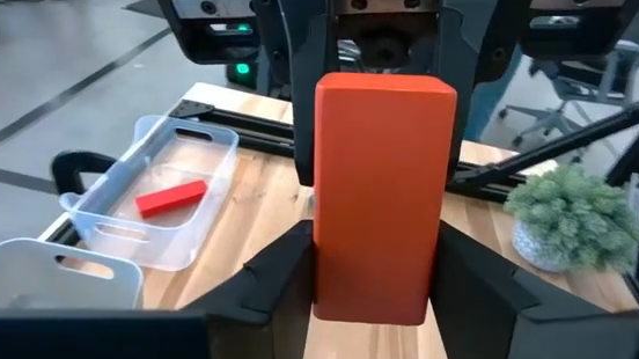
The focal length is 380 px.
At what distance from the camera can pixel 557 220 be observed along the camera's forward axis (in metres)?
0.449

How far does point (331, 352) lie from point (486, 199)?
0.382 metres

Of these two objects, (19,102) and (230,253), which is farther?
(19,102)

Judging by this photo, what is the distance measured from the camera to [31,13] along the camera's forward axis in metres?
3.150

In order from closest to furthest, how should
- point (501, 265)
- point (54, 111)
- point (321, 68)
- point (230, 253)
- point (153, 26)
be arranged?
point (501, 265) → point (321, 68) → point (230, 253) → point (54, 111) → point (153, 26)

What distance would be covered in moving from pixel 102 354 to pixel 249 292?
30 mm

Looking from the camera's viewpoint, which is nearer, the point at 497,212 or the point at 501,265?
the point at 501,265

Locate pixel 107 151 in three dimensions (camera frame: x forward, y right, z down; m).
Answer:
(1.939, -1.072, -0.144)

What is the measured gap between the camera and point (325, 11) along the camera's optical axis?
124mm

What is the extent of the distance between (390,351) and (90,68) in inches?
113.08

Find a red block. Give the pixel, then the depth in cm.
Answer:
(174, 198), 50.5 cm

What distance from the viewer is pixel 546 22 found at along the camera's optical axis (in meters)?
0.145

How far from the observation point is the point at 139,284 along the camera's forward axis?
13.21 inches

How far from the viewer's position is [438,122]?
79mm

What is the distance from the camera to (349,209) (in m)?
0.087

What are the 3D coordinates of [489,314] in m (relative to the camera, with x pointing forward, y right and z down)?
(0.067, 0.031, 0.025)

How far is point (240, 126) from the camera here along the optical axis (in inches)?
26.40

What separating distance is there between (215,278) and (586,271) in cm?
51.1
